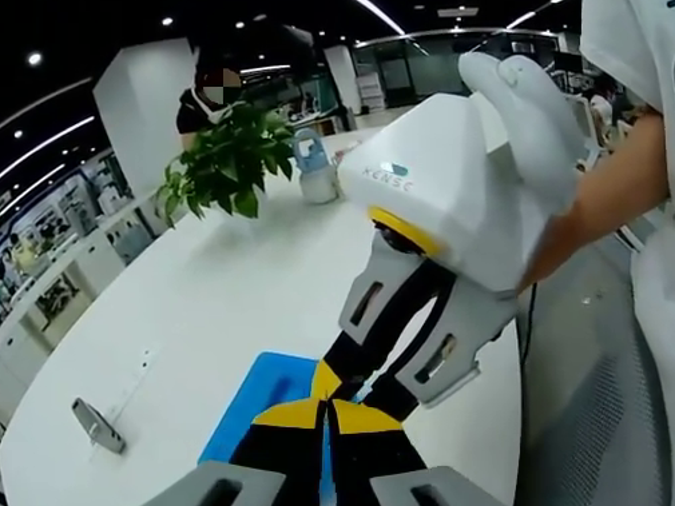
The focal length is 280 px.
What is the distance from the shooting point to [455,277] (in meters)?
0.119

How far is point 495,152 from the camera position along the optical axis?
0.222 ft

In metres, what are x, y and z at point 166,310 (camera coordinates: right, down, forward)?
(-0.379, 0.126, 0.534)

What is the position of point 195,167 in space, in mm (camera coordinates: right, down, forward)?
(-328, -201, 577)

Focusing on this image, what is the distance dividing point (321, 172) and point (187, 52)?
293.3cm

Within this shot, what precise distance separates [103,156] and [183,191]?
5298 mm

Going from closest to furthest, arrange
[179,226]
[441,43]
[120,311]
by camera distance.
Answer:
1. [120,311]
2. [179,226]
3. [441,43]

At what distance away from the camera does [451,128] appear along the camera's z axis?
73 millimetres

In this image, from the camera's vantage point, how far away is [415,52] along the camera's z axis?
13.512 ft

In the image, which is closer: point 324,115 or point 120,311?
point 120,311

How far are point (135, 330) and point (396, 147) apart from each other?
66.7 cm

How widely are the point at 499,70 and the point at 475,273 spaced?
0.213 feet

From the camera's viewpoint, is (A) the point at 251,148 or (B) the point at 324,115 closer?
(A) the point at 251,148

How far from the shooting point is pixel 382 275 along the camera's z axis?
5.65 inches

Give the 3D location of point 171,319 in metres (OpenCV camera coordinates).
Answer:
(-0.343, 0.137, 0.502)

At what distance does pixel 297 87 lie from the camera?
4.353 meters

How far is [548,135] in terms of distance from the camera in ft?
0.175

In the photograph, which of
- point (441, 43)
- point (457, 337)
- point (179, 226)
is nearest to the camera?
point (457, 337)

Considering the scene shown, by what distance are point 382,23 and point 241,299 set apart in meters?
5.506

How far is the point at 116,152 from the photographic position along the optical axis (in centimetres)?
222.6

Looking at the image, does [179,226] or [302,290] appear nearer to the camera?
[302,290]

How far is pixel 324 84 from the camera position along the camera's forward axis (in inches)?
66.33

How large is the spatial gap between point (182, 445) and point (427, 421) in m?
0.312
